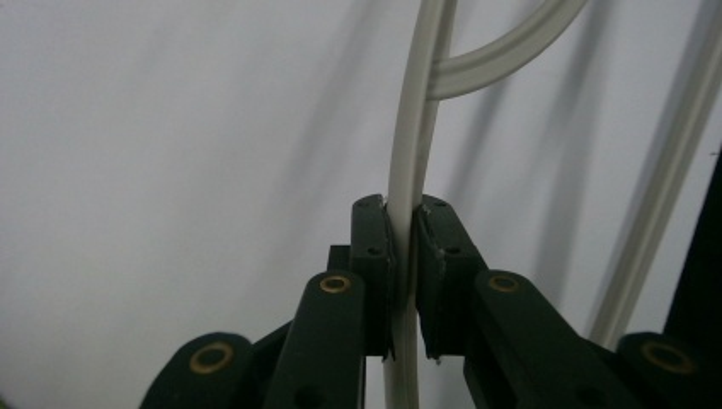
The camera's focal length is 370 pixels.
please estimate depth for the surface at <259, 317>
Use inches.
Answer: about 6.3 in
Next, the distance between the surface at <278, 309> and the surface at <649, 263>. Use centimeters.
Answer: about 14.9 cm
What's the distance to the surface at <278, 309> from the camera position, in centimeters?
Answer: about 15.9 cm
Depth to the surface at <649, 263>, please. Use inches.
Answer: about 5.5 in
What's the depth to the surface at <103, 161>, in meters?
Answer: about 0.194 m
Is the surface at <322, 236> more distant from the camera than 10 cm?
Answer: yes
